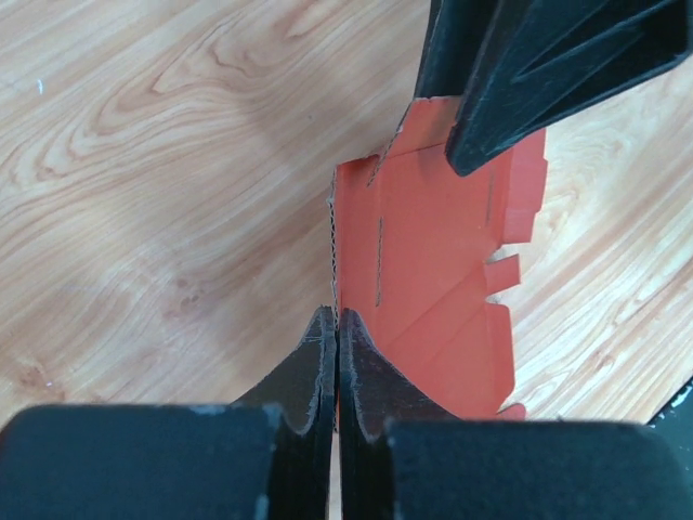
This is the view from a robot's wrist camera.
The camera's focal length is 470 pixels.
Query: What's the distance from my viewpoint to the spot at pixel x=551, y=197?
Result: approximately 0.317m
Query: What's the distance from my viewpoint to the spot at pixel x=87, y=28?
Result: approximately 0.253m
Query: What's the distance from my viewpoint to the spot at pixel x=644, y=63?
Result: approximately 0.149m
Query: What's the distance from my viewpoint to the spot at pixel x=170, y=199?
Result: approximately 0.263m
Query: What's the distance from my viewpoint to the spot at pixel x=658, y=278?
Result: approximately 0.336m
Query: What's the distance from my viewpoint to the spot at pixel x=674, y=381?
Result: approximately 0.339m
